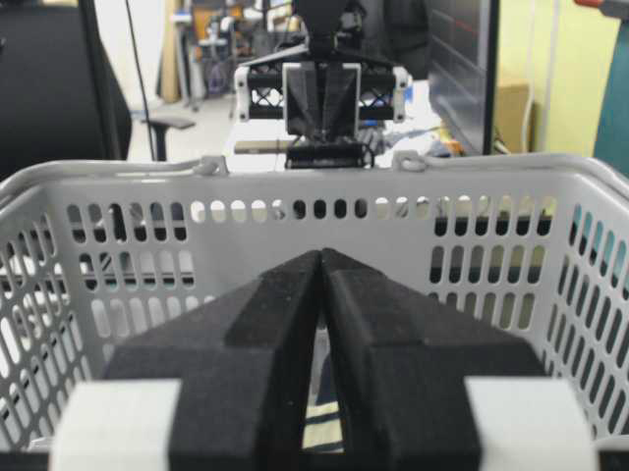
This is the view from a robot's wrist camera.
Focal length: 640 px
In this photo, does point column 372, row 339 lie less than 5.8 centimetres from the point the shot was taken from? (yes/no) No.
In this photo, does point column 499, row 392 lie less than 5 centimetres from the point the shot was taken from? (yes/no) No.
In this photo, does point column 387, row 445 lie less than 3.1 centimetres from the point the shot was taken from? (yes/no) No.
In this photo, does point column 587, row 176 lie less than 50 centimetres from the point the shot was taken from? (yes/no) Yes.
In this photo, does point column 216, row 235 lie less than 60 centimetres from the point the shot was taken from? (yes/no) Yes.
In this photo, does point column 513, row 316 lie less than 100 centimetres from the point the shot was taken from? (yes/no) Yes.
